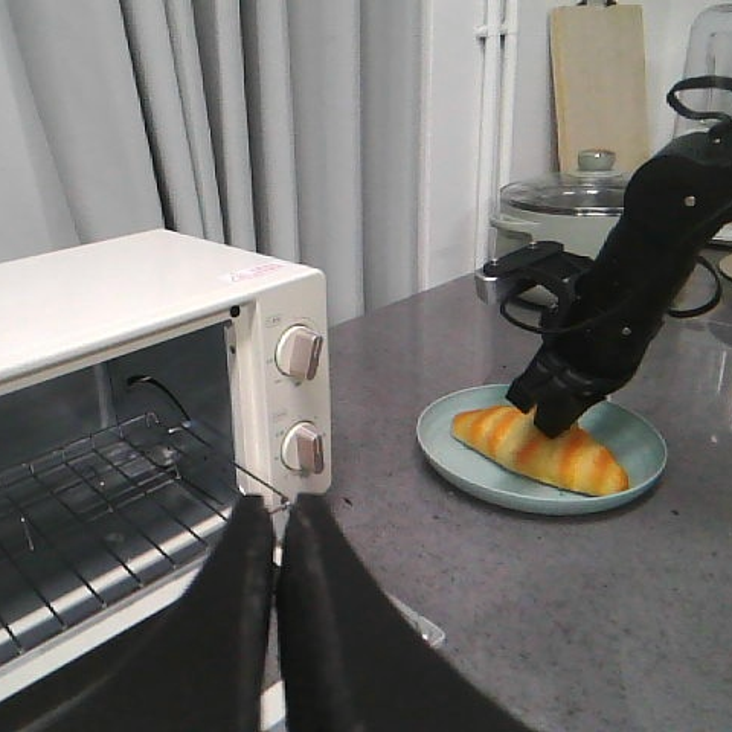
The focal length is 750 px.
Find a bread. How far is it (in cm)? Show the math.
Location: (540, 449)
Endpoints: (453, 422), (627, 476)
Size in the image = √((627 - 453)² + (476 - 422)²) = 182 px
True size ≈ 14.8 cm
Distance from the camera = focal length · true size / size in the image = 750 · 14.8 / 182 = 61.0 cm
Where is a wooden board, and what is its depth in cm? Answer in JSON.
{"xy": [598, 78], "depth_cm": 121.6}
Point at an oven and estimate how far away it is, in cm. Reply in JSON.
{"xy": [20, 321], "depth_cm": 44.3}
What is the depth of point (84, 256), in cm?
57.6
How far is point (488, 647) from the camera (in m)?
0.46
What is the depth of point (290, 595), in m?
0.09
